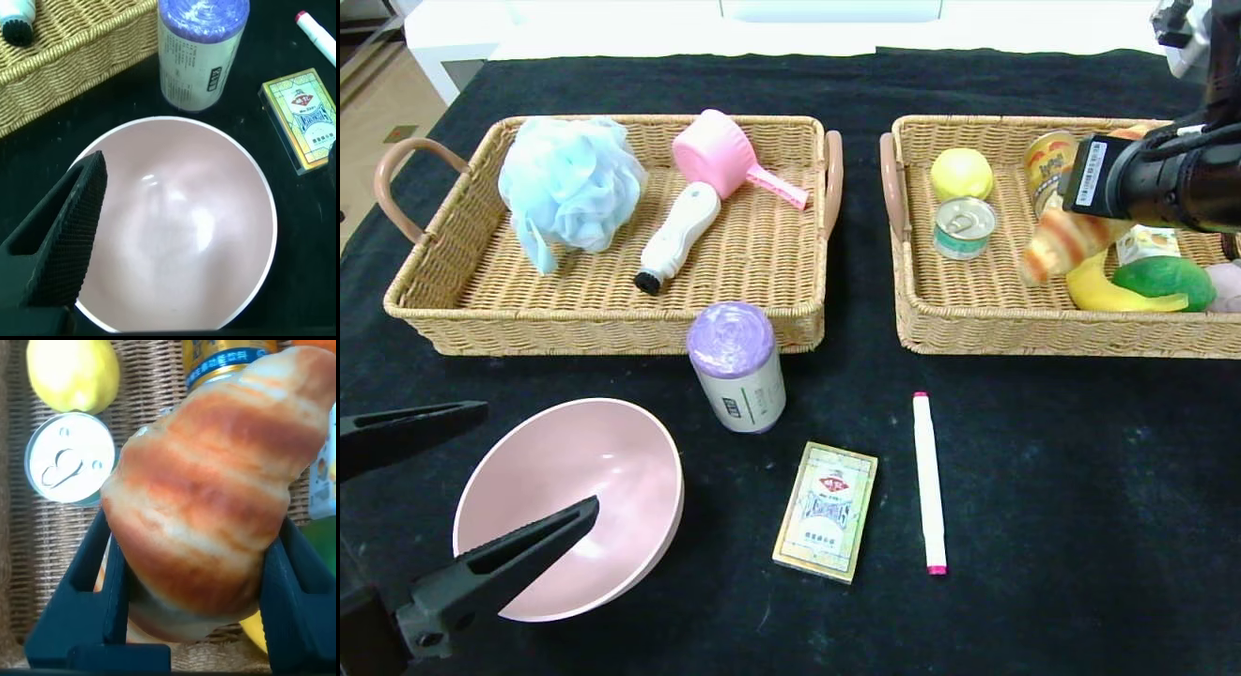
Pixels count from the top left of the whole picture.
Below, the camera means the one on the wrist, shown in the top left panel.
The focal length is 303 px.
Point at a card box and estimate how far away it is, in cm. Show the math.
Location: (309, 119)
Opposite edges: (277, 132), (335, 104)
Size in pixels = √((335 − 277)² + (132 − 104)²) = 64 px
Physical size ≈ 6.6 cm
Distance = focal length × physical size ÷ size in pixels = 303 × 6.6 ÷ 64 = 31.2 cm
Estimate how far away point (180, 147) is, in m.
0.244
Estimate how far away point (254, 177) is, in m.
0.218
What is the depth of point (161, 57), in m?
0.244
